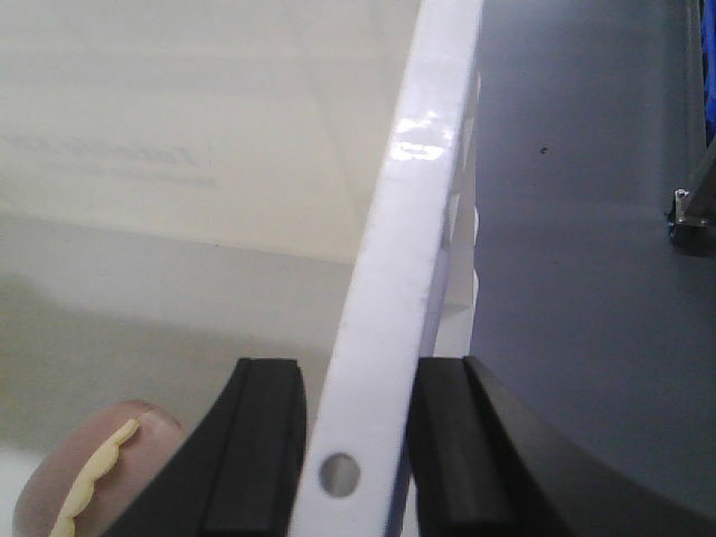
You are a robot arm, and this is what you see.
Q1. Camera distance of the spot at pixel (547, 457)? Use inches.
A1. about 3.0 inches

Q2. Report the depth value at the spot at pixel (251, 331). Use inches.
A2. about 13.6 inches

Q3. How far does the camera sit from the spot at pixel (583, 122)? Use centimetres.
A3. about 152.2 centimetres

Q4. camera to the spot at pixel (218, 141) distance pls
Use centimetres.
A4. about 28.1 centimetres

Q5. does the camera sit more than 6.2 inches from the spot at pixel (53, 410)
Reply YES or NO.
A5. YES

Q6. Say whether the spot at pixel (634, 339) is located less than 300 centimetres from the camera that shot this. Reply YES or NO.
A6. YES

